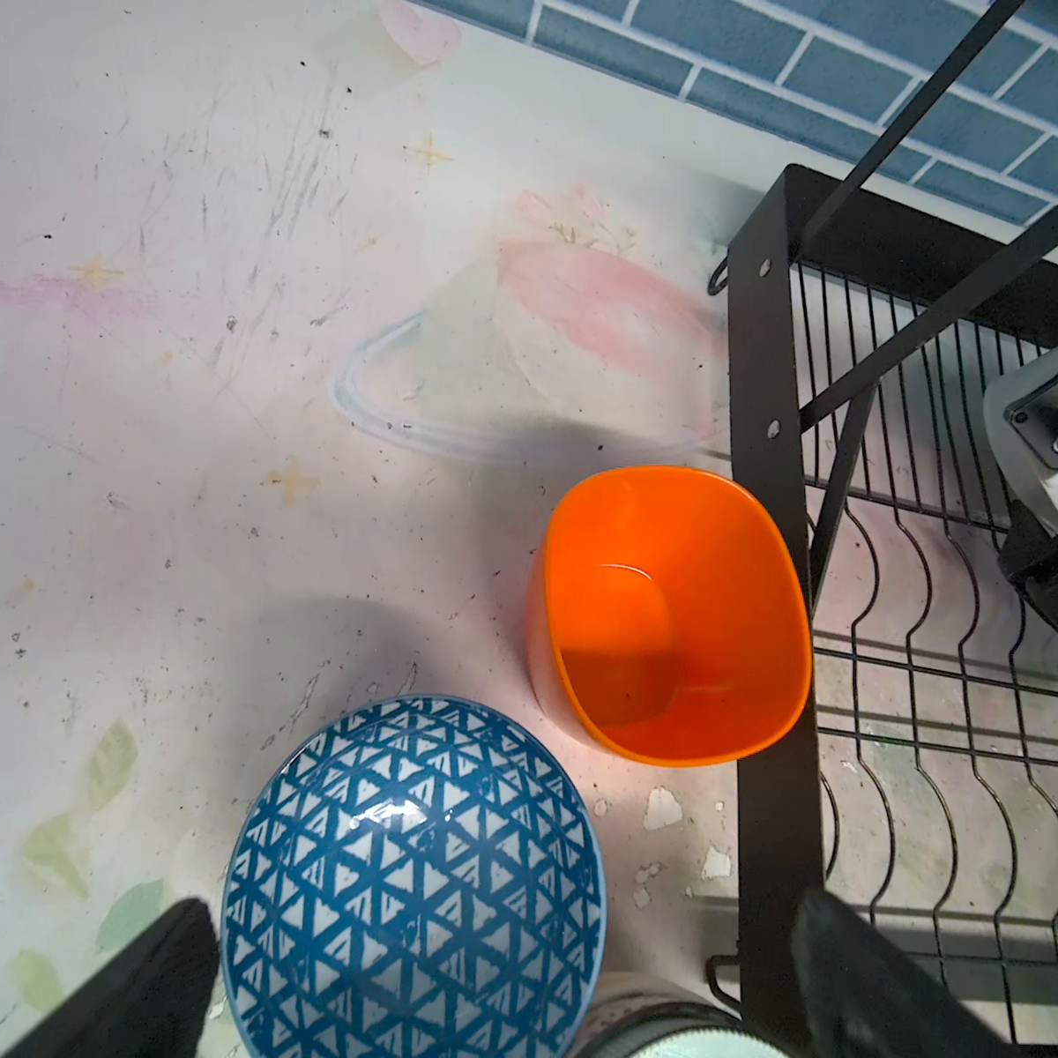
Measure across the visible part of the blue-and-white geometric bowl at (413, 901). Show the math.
Real size: about 11.6 cm
Edge pixels: (229, 877), (603, 877)
Size in pixels = 603 - 229 = 374 px
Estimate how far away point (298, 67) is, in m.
0.354
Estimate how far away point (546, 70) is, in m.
0.404
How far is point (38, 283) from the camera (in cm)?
28.1
